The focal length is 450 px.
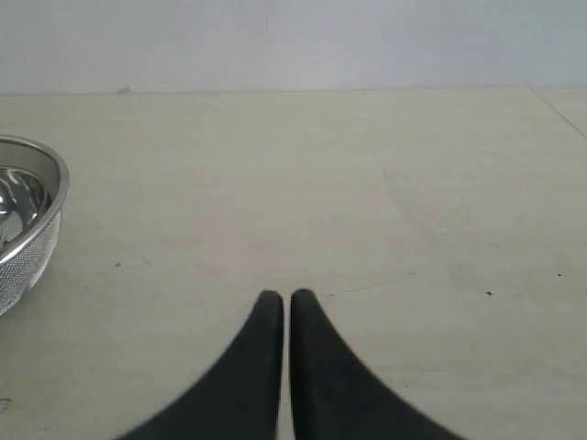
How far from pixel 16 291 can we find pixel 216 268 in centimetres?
13.5

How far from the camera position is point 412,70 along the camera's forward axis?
25.56 inches

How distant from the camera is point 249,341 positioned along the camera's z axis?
8.9 cm

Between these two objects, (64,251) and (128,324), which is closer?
(128,324)

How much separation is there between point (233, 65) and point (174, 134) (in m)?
0.15

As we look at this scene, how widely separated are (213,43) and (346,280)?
1.345ft

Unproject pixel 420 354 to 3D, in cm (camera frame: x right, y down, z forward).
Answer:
(8.3, 9.9, 29.5)

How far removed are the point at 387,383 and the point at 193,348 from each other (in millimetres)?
125

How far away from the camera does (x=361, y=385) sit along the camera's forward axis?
0.244 feet

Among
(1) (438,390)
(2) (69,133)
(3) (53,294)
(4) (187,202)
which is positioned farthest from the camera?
(2) (69,133)

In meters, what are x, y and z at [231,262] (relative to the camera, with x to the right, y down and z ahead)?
(-0.049, 0.049, 0.365)

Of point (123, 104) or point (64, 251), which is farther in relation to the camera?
point (123, 104)

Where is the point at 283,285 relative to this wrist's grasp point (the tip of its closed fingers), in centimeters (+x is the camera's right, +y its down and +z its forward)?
(-0.6, 3.2, 22.4)

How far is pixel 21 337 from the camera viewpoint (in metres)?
0.30

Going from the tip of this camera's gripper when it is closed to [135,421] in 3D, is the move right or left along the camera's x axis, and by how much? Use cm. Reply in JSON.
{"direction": "left", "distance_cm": 8.8}

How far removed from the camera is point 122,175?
1.554 feet

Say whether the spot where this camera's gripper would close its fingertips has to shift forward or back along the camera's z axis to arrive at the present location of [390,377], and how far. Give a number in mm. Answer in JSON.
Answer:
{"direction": "forward", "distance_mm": 162}

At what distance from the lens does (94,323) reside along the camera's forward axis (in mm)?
315

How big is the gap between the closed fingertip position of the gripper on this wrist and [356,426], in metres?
0.06

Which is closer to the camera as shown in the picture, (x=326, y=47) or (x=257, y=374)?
(x=257, y=374)

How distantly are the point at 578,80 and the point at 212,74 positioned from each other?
533mm

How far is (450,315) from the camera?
1.055 feet

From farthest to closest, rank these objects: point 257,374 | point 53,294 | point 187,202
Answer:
point 187,202 → point 53,294 → point 257,374

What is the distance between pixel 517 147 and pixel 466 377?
0.34 metres

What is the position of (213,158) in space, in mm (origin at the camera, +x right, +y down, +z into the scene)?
(-89, -49, 506)

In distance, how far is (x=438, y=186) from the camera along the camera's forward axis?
1.500 feet

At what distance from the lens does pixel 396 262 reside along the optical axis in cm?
36.5
